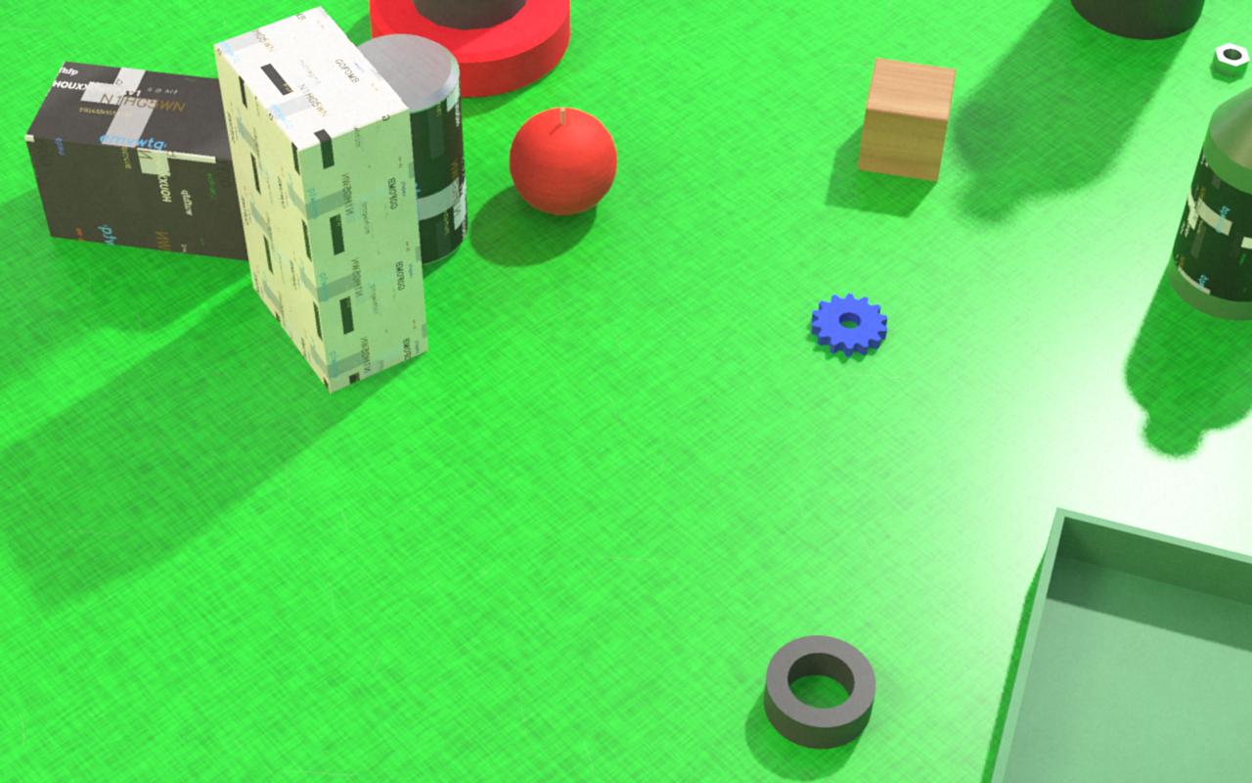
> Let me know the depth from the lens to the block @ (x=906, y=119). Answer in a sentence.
The block @ (x=906, y=119) sits 122.1 cm from the camera.
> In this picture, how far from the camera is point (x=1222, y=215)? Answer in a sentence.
Point (x=1222, y=215) sits 113.0 cm from the camera.
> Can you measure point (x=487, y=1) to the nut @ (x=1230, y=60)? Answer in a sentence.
The 3D distance between point (x=487, y=1) and the nut @ (x=1230, y=60) comes to 47.7 cm.
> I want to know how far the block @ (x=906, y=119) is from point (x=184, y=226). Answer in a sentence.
The block @ (x=906, y=119) and point (x=184, y=226) are 42.3 cm apart.
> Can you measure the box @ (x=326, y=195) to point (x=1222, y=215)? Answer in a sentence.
From the box @ (x=326, y=195) to point (x=1222, y=215) it is 48.3 cm.
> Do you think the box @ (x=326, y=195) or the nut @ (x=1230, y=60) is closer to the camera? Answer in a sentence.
Depth-wise, of the box @ (x=326, y=195) and the nut @ (x=1230, y=60), the nearer is the box.
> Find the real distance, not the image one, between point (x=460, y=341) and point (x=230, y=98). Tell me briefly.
Straight-line distance, point (x=460, y=341) to point (x=230, y=98): 18.8 cm.
